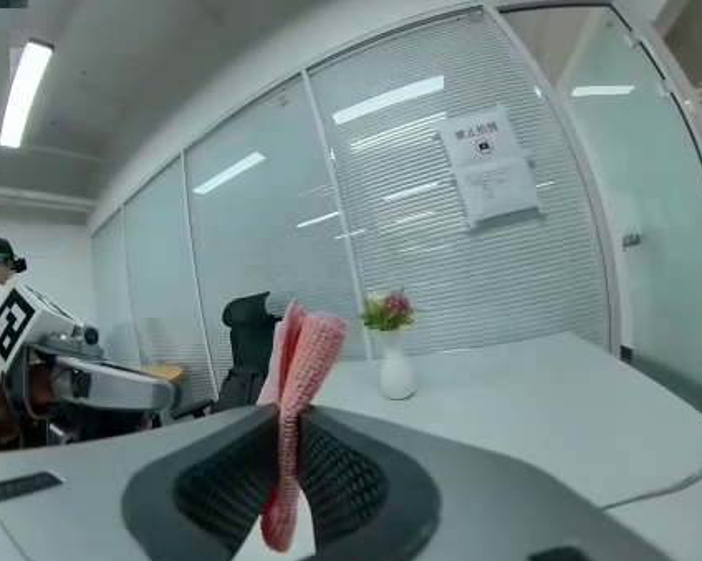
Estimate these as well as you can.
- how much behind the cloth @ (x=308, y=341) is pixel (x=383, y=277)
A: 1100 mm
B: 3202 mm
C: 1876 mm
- A
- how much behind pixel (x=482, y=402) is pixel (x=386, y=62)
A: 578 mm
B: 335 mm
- A
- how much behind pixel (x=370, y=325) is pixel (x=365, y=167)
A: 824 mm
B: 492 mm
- B
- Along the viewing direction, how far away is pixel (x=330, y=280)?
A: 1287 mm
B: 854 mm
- A
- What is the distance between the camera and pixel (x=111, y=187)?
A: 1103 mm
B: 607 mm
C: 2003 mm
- C
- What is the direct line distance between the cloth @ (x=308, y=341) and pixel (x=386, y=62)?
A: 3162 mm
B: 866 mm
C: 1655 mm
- C
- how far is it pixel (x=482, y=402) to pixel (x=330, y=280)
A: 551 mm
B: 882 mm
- B
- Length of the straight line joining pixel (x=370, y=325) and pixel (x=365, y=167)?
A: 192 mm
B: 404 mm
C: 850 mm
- C
